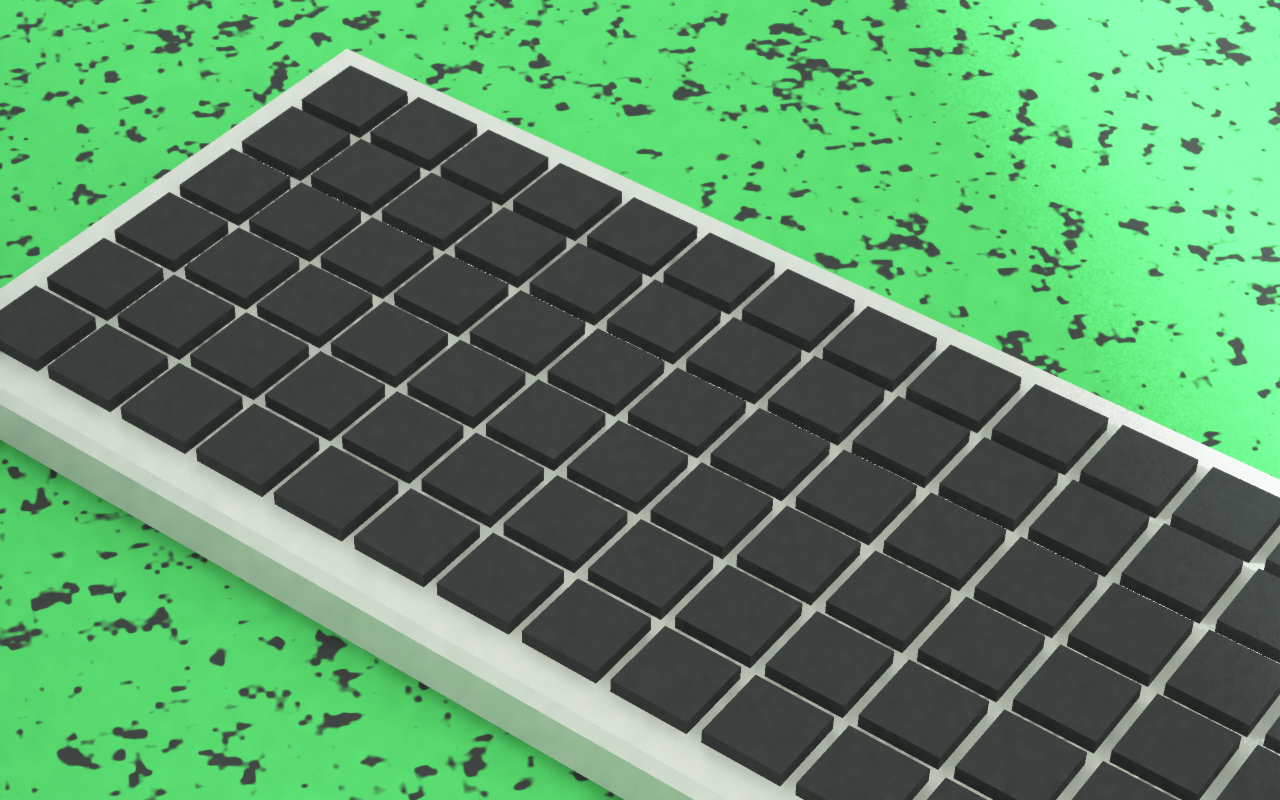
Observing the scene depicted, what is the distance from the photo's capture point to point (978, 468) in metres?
0.53

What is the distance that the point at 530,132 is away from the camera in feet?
2.07

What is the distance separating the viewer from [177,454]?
530 mm

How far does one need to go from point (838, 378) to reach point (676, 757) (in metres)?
0.10

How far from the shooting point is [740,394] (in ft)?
1.79

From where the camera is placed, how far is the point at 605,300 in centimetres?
56.2

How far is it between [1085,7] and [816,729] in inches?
10.07

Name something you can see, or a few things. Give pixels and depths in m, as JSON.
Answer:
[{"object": "keyboard", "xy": [647, 474], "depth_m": 0.525}]

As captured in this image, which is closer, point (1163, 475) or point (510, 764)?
point (510, 764)

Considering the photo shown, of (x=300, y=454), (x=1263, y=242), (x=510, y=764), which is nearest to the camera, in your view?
(x=510, y=764)

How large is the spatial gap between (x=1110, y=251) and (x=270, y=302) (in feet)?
0.58

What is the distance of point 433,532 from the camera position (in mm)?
512

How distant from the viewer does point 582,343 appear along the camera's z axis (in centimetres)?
55.2

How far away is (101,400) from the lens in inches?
21.18

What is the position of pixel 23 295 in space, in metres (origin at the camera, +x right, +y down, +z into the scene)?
(-0.120, -0.020, 0.559)

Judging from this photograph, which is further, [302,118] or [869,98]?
[869,98]

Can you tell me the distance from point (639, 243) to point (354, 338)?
6.3cm

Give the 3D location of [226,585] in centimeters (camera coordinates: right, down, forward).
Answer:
(-7.6, 3.4, 52.5)
